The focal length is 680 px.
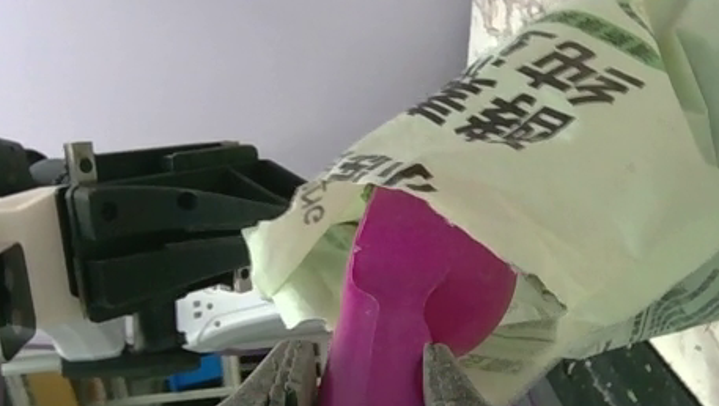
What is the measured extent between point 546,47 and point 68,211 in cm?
20.8

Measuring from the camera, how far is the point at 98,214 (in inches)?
11.49

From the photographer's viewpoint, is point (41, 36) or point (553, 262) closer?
point (553, 262)

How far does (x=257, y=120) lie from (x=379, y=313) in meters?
0.689

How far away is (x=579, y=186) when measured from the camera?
0.188 m

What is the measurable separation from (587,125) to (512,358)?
0.071 metres

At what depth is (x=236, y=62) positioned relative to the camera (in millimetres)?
781

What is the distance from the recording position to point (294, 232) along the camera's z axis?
0.195 m

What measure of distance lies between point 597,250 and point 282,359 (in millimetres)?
98

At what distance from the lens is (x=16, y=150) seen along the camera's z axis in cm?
36.1

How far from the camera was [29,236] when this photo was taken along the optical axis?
0.290 meters

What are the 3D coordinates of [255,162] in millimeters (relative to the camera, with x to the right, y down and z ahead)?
(-52, -20, 355)

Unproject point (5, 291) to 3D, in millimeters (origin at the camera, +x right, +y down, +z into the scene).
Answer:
(-139, 35, 272)

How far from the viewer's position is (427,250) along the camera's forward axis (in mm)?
170

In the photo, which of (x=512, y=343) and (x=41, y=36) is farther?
(x=41, y=36)

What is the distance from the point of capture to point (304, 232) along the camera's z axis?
19.4 cm

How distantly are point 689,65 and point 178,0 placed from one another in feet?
2.054

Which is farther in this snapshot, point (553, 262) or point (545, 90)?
point (545, 90)

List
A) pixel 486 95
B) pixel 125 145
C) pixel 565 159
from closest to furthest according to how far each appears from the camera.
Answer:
pixel 565 159
pixel 486 95
pixel 125 145

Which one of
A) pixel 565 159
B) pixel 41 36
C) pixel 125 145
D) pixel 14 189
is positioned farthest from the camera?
pixel 125 145

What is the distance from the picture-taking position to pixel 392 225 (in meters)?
0.175

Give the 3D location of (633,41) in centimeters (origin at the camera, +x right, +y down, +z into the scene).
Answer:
(8.7, -5.1, 21.8)

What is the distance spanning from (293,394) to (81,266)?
8.71 inches
